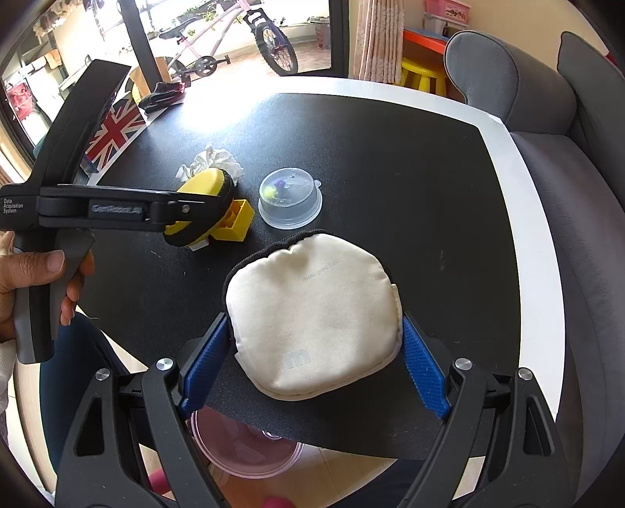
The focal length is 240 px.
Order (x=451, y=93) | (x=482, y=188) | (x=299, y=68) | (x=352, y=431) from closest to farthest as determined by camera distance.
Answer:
(x=352, y=431) → (x=482, y=188) → (x=451, y=93) → (x=299, y=68)

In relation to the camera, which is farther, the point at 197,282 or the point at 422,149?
the point at 422,149

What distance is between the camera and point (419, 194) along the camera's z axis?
0.730 ft

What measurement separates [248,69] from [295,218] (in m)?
1.627

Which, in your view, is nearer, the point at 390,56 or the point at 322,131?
the point at 322,131

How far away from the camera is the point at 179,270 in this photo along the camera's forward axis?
199 millimetres

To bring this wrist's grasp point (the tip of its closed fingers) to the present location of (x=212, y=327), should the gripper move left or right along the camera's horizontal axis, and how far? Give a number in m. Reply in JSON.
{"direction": "left", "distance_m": 0.045}

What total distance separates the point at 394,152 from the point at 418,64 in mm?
1195

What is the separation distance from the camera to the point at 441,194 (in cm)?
22.1

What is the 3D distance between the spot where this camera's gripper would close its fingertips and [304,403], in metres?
0.068

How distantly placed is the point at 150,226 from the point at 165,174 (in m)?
0.212

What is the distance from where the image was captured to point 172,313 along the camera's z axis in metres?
0.179

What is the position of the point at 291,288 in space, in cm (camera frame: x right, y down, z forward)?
(-1.0, 1.6, 11.3)

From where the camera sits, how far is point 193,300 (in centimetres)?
18.4

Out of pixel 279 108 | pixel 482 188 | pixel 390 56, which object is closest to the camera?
pixel 482 188

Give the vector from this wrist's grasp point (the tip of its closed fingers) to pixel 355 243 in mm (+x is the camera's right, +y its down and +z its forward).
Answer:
(35, -45, 71)

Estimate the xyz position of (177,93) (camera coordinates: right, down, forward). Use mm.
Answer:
(-323, -380, 411)

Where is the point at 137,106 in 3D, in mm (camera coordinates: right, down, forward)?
(-385, -324, 346)

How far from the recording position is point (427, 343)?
3.29 inches

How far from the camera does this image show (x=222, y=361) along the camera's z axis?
94 mm

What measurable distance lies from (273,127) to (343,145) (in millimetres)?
107

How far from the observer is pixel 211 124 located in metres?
0.327

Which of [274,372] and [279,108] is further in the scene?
[279,108]

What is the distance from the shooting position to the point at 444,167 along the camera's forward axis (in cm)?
24.2

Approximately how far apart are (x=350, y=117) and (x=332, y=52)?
1.267 meters

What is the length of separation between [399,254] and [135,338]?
0.819 ft

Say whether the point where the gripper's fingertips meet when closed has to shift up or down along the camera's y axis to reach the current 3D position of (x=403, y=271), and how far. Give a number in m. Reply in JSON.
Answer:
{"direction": "up", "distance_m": 0.022}
